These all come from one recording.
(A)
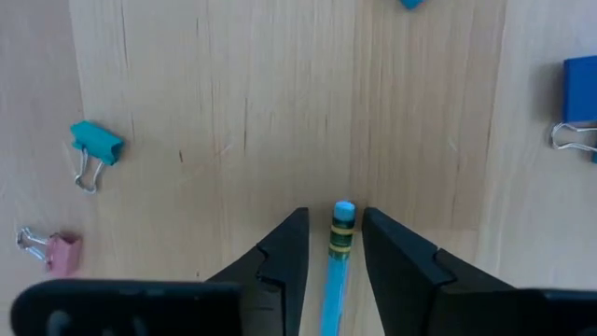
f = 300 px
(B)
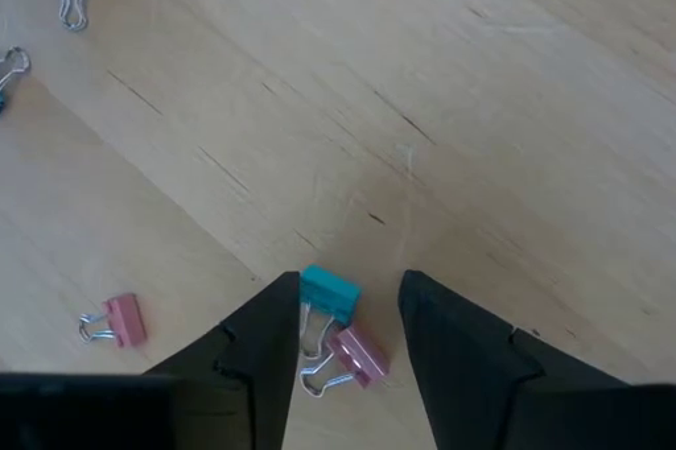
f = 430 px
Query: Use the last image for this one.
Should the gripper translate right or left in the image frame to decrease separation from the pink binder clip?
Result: Left.
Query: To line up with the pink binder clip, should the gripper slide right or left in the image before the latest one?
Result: Left.
